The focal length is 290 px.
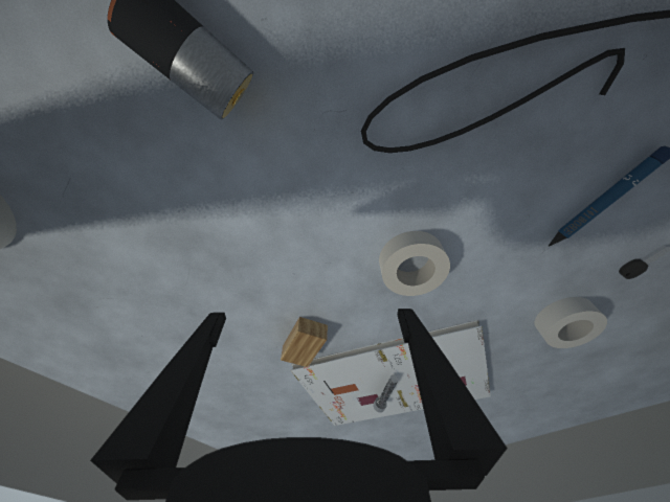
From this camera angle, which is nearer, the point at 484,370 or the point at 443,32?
the point at 443,32

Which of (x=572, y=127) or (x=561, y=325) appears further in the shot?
(x=561, y=325)

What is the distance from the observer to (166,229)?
9.47 inches

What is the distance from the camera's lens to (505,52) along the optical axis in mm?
173

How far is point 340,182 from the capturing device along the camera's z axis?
0.717 ft

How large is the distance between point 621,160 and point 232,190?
283 millimetres

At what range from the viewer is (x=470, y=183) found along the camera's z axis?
22.0 cm

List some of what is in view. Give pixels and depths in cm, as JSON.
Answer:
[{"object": "pen", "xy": [613, 194], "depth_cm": 21.7}, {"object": "bolt", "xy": [385, 393], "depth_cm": 35.2}, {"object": "block", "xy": [304, 342], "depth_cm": 29.6}, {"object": "book", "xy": [374, 365], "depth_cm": 33.7}, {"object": "battery", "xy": [181, 51], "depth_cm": 14.4}]

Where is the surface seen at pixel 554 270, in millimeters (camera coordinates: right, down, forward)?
(201, 18, 270)

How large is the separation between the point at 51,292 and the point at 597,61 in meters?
0.461

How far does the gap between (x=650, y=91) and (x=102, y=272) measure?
0.434 meters

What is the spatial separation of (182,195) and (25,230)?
5.51 inches

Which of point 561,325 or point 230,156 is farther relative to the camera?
point 561,325

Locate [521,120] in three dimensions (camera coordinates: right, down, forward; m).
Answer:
(0.124, -0.086, 0.195)

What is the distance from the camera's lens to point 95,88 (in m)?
0.181

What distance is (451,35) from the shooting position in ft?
0.550

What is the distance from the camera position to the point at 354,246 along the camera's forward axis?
0.827 ft

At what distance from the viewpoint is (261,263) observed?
261 mm
